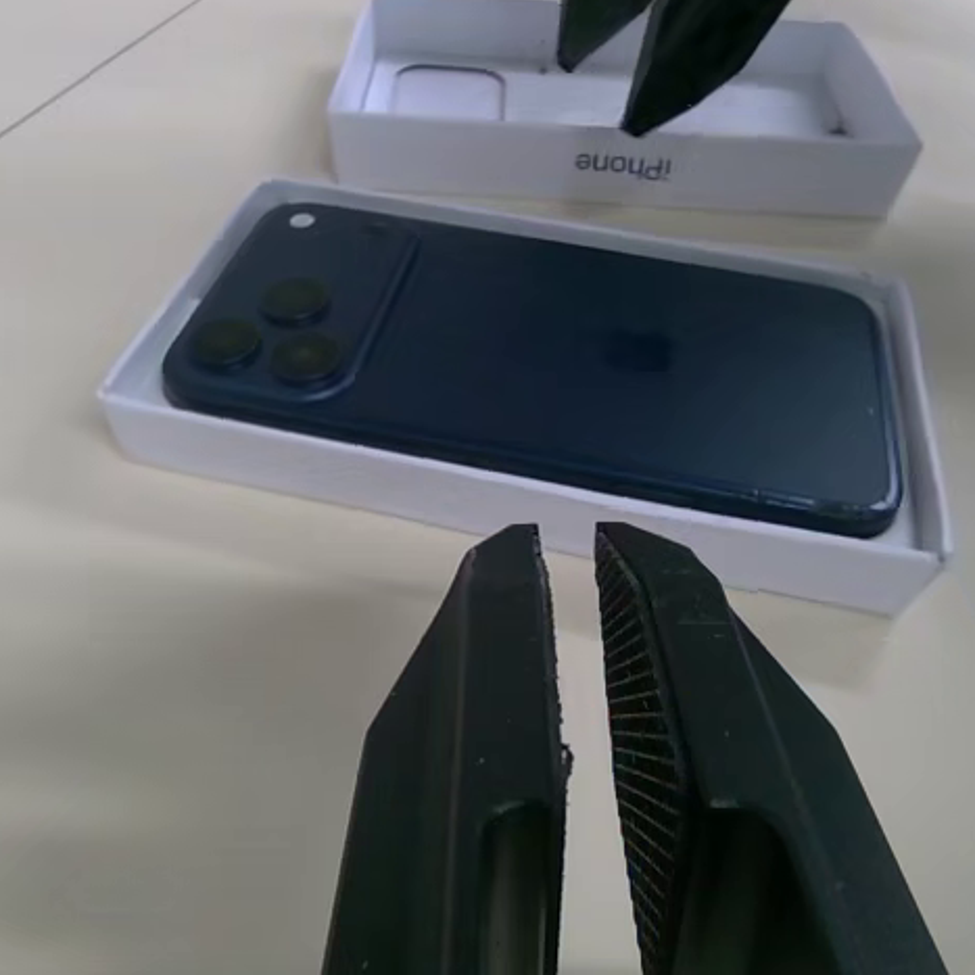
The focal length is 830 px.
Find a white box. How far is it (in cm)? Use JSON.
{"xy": [877, 573], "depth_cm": 16.2}
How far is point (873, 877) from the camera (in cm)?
5.6
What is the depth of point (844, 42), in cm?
31.4
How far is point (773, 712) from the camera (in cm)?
6.5
